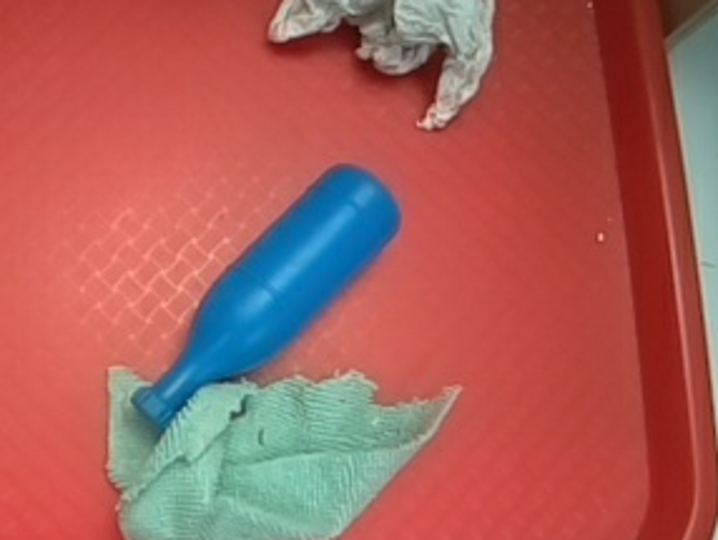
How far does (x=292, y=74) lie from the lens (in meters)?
0.33

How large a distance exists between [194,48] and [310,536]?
187 millimetres

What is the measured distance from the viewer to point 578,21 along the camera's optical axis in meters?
0.37

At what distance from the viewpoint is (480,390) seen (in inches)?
12.67

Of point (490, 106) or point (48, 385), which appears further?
point (490, 106)

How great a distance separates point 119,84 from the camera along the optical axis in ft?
1.03

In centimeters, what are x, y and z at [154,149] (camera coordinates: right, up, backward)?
(-7.5, 4.6, -31.0)

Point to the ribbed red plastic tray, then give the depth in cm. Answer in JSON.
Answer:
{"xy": [8, 71], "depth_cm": 30.3}

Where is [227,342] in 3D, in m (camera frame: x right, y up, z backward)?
(-0.042, -0.023, -0.273)

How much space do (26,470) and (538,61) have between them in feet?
0.84

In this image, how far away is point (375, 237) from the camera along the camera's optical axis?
301 mm

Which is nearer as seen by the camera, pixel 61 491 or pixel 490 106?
pixel 61 491

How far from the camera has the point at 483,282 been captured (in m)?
0.33

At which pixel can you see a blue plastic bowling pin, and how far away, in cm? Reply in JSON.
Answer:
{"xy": [274, 290], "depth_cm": 28.1}

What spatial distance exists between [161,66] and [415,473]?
17.9 cm

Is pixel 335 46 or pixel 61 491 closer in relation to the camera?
pixel 61 491

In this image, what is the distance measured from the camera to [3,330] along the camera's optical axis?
27.9 centimetres

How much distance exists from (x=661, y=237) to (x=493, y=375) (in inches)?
3.33

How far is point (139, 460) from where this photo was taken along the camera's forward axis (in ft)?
0.91
